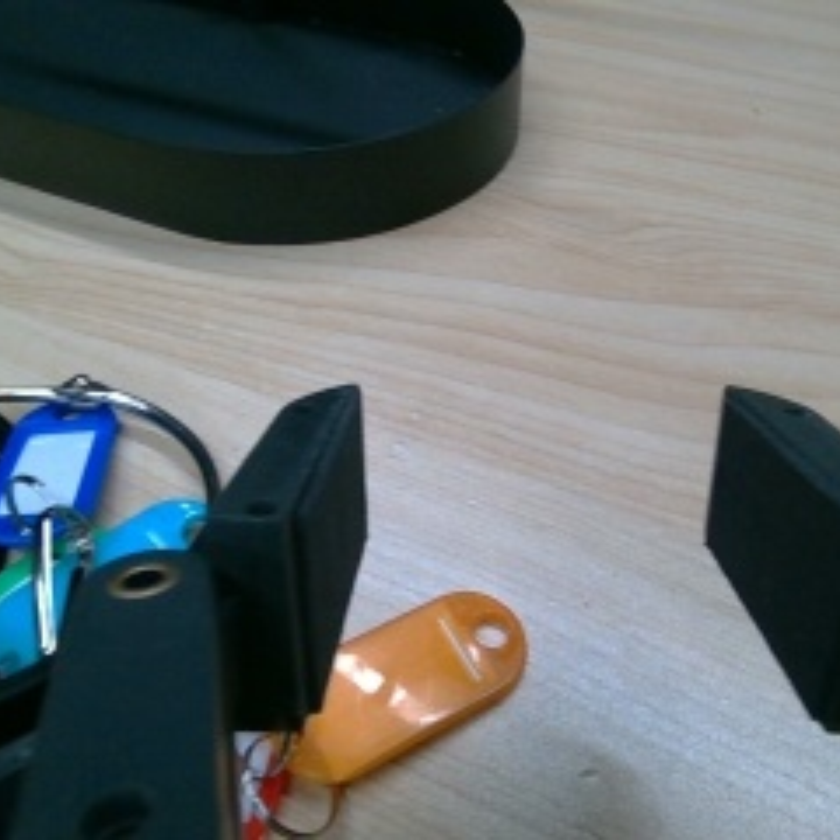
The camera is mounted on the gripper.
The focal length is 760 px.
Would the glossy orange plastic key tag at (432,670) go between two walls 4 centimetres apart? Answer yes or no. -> yes
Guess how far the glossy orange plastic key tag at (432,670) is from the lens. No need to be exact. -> 5 inches
